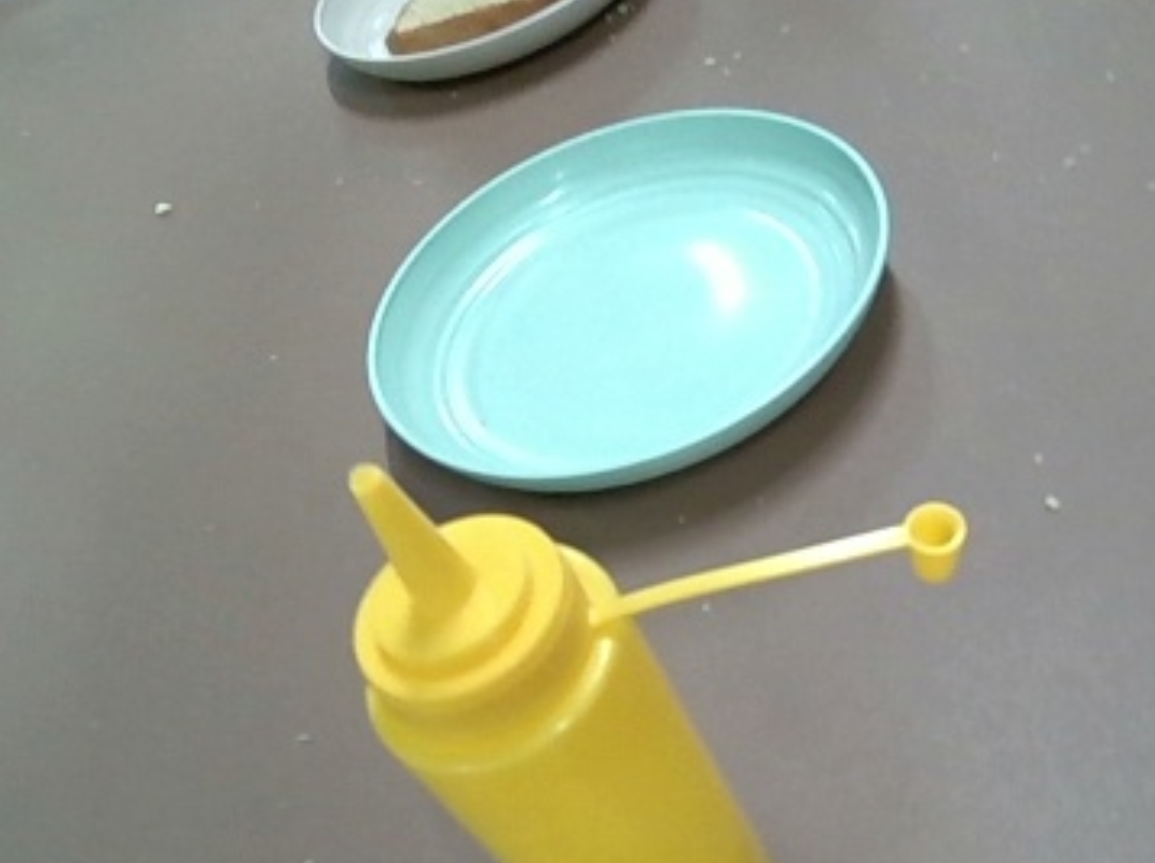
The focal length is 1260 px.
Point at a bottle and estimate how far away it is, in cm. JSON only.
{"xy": [519, 699], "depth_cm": 19.9}
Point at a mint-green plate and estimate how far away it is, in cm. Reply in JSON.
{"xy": [655, 282], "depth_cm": 48.0}
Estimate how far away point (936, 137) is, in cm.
50.1
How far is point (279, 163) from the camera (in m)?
0.645
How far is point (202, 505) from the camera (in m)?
0.485
